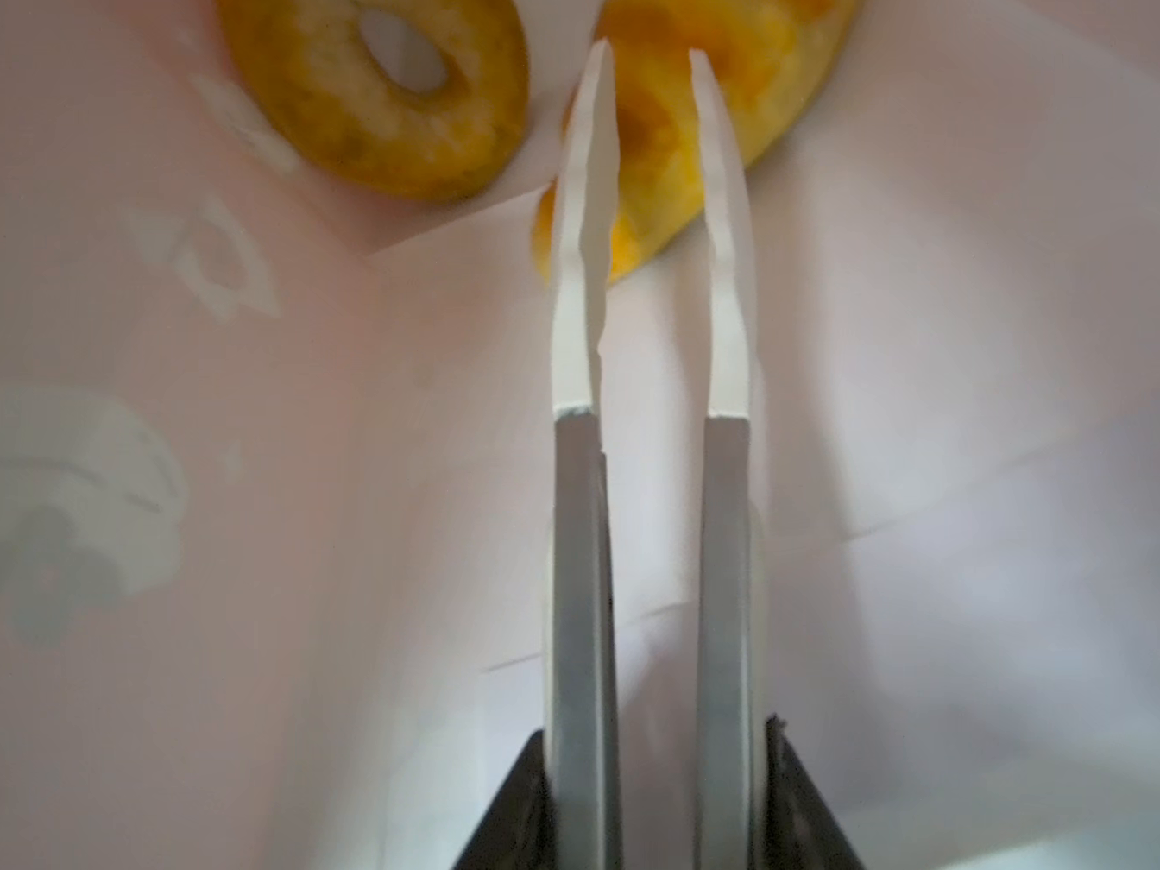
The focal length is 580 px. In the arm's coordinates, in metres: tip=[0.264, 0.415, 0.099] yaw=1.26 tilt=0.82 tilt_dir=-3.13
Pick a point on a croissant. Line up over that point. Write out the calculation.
Croissant: at (728, 1)
Going straight down, the gripper lands at: (653, 757)
Error right in the image ≈ 0.016 m
Error up in the image ≈ 0.170 m
Image right, in the arm's axes = (cos(yaw), sin(yaw)) = (cos(1.26), sin(1.26)) = (0.306, 0.952)
Image up, in the arm's axes = (-sin(yaw), cos(yaw)) = (-0.952, 0.306)
Move = error right × image right + error up × image up = 0.016 × (0.306, 0.952) + 0.170 × (-0.952, 0.306) = (-0.157, 0.067) m
Goal = tip + move = (0.264, 0.415) + (-0.157, 0.067) = (0.107, 0.482) m
Length of the move = √((-0.157)² + 0.067²) = 0.171 m
Lined up before the move (within 0.02 m)? 0.171 ≥ 0.02, so no
